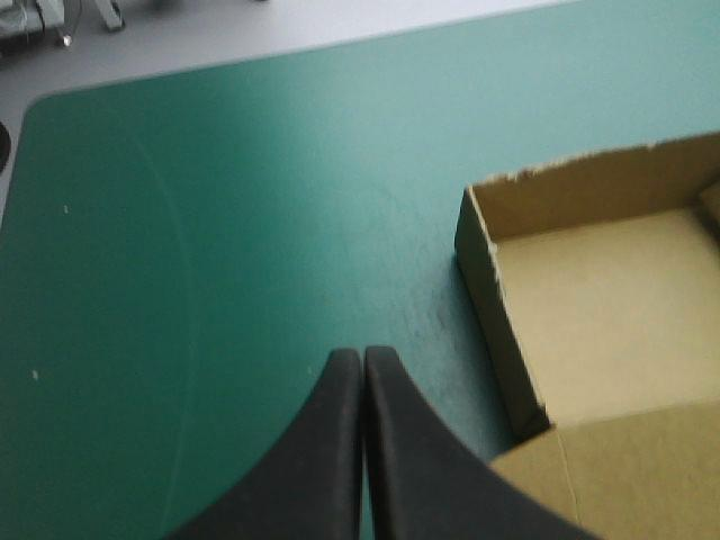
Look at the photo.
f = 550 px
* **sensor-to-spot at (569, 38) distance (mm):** 654
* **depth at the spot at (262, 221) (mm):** 552
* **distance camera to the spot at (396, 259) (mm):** 516
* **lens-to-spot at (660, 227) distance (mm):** 507
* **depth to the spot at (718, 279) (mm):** 476
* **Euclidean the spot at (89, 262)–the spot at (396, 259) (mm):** 297
